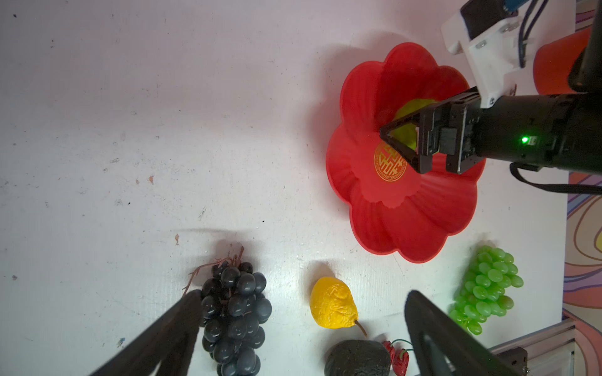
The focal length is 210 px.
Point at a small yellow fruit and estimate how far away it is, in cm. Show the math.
Pixel: (333, 307)
Edges: (310, 305), (353, 300)
Size in pixels = √((353 - 310)² + (305 - 300)²) = 43 px
Actual size ≈ 5.1 cm
Distance from the camera = focal length × actual size / size in pixels = 210 × 5.1 / 43 = 24.9 cm
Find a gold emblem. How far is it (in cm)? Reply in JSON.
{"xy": [389, 162], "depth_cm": 31.1}
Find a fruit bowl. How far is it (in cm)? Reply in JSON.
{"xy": [408, 209], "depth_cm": 31.8}
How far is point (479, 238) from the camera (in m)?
0.384
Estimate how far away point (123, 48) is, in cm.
20.6
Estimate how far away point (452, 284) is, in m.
0.365
